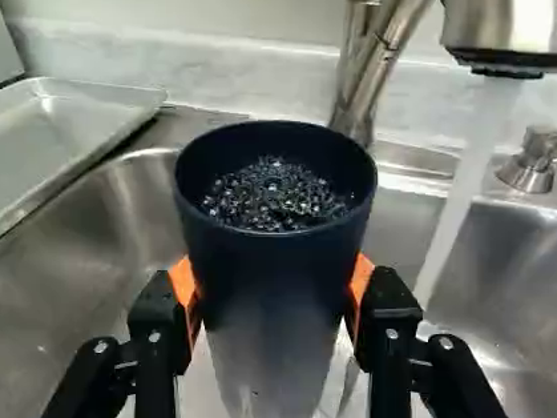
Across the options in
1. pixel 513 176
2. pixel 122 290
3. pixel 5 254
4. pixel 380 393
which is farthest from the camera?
pixel 122 290

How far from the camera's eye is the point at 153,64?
1.448 feet

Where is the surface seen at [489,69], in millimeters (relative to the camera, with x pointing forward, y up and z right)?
(121, 53, 81)

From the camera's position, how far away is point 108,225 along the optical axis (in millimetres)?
343

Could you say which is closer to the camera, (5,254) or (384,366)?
(384,366)

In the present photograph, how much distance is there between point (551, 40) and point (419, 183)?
24.3 cm

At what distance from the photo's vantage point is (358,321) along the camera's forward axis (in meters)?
0.13

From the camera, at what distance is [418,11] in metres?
0.21

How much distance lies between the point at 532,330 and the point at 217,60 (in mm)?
494

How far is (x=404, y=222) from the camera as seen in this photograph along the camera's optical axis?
0.36 m

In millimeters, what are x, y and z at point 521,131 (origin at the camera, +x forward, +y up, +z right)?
(389, 95, 297)

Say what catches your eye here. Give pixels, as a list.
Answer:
- dark cup (274, 257)

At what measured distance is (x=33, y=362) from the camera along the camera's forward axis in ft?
0.91

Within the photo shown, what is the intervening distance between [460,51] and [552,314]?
0.35m

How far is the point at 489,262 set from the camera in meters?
0.35

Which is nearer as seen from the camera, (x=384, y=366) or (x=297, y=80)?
(x=384, y=366)

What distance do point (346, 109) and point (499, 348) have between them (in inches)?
12.85

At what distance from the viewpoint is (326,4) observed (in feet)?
1.24
